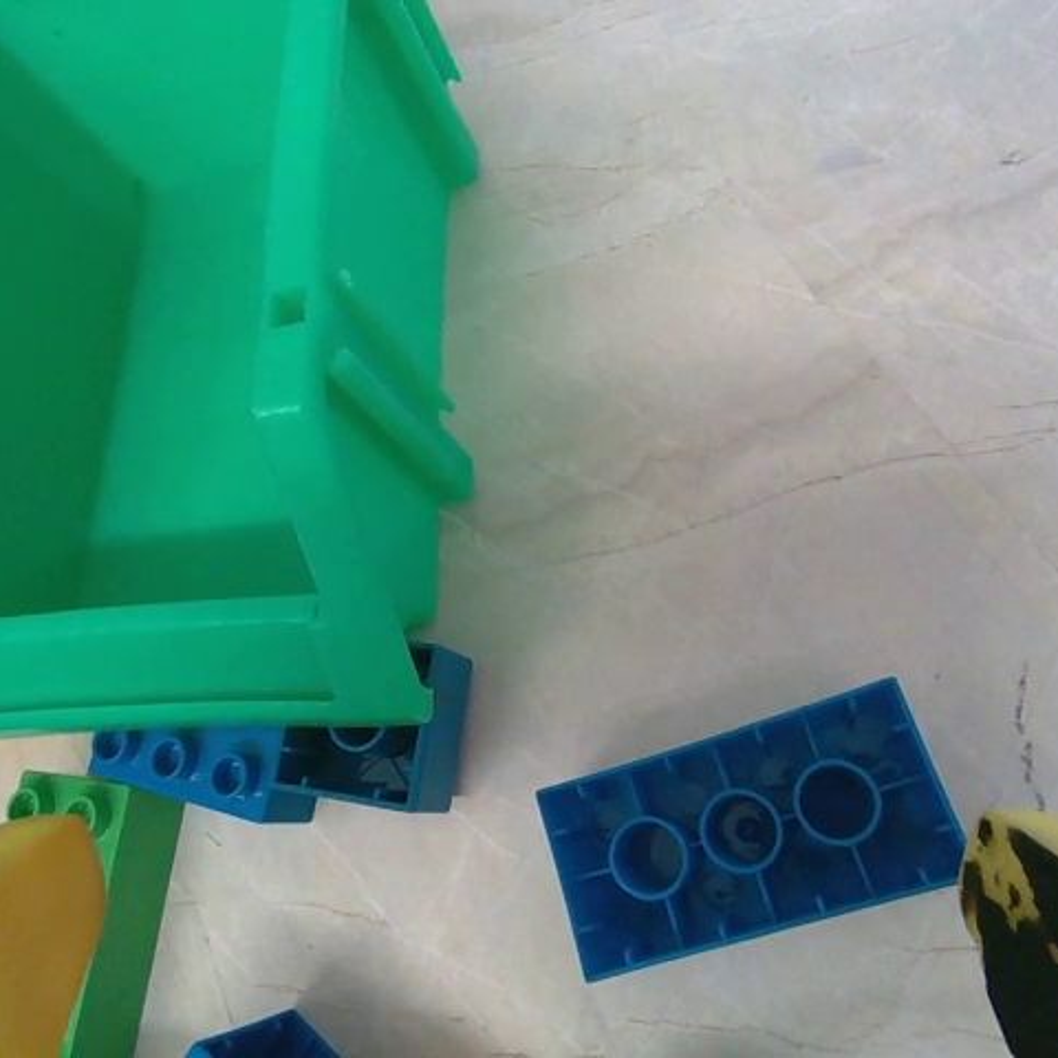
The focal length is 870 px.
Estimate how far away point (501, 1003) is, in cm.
16.6
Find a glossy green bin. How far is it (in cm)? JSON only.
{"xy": [142, 463], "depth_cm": 23.4}
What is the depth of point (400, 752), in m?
0.17
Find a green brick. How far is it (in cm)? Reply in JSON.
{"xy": [133, 821], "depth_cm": 18.6}
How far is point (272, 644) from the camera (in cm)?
15.9
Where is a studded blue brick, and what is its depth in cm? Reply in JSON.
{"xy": [799, 816], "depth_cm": 13.8}
